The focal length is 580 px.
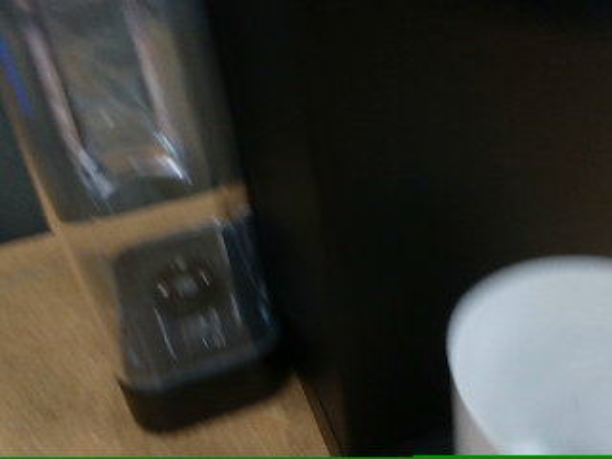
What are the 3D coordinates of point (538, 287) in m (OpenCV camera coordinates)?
(0.062, 0.016, 0.163)

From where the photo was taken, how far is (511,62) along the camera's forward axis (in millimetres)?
148

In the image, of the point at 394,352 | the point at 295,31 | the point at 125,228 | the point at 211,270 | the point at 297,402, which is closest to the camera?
the point at 295,31

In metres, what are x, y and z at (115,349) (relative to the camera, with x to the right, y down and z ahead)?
(-0.085, 0.051, 0.252)

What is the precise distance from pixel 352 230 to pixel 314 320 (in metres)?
0.05

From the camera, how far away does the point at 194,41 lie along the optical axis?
0.19m

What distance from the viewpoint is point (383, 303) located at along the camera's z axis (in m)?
0.18

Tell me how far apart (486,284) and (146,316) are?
13.8cm

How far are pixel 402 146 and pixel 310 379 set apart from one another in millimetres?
128

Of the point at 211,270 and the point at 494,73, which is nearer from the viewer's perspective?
the point at 494,73

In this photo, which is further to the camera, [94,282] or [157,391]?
[157,391]

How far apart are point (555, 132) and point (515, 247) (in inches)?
1.51

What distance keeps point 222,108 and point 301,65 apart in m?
0.07

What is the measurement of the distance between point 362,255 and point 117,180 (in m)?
0.09

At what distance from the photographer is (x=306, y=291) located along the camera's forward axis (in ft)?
0.65

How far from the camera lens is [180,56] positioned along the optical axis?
0.610 feet

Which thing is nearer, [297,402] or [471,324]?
[471,324]

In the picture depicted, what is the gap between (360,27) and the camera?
0.431ft

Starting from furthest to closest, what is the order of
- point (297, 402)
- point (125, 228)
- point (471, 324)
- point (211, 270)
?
point (297, 402) > point (211, 270) > point (125, 228) > point (471, 324)

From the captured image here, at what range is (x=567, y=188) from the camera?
17.6 cm

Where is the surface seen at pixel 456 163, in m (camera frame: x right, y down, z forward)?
(0.038, -0.018, 0.160)

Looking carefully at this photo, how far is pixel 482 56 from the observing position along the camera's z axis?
5.68 inches

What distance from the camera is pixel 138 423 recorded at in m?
0.27
